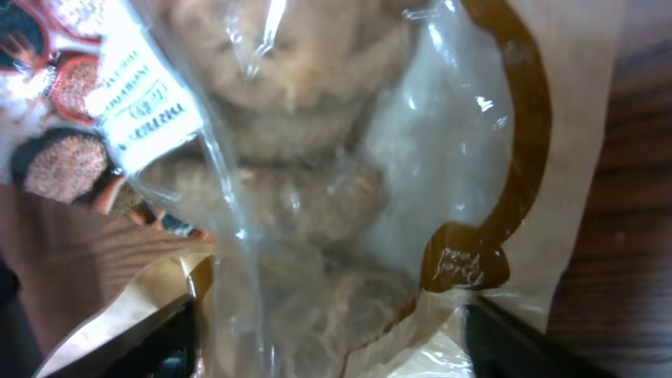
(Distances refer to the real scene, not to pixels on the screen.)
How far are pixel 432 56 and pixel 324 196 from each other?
0.047m

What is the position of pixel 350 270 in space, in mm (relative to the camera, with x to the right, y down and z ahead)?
(5, 25, 103)

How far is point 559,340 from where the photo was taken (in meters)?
0.087

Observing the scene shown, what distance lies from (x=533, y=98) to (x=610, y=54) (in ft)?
0.050

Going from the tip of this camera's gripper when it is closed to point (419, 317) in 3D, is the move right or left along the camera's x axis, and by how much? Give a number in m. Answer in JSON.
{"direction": "right", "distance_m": 0.025}

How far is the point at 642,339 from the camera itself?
7.8 centimetres

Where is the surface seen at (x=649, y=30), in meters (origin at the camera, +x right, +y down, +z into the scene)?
(0.061, -0.030, 0.066)

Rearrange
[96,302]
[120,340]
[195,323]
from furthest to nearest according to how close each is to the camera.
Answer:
[96,302] → [195,323] → [120,340]

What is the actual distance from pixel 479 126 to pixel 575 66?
0.87 inches

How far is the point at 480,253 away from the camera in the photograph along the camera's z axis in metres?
0.087

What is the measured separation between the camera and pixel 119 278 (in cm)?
21.1

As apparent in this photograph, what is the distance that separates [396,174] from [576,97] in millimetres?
44

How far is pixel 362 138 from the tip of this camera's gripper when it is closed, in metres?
0.050

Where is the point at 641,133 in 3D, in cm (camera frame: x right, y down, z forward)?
(6.4, -1.1, 7.0)

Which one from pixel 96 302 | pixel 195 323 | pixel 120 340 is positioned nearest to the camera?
pixel 120 340

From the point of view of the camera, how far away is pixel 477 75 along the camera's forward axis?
79 millimetres

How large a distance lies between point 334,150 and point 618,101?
0.066 m

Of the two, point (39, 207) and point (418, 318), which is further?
point (39, 207)

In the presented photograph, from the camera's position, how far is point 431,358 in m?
0.098

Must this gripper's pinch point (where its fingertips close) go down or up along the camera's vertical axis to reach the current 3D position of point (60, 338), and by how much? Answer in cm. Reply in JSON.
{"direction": "down", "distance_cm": 10.3}

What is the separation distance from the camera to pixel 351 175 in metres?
0.098

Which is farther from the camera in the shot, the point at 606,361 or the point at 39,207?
the point at 39,207

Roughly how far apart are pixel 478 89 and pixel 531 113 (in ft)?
0.043

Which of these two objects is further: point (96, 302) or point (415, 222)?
point (96, 302)

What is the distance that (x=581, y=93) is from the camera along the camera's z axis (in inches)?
2.85

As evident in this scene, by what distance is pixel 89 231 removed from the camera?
217 mm

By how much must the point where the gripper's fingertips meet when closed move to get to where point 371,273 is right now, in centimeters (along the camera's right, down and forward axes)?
(1.2, -0.9, 0.7)
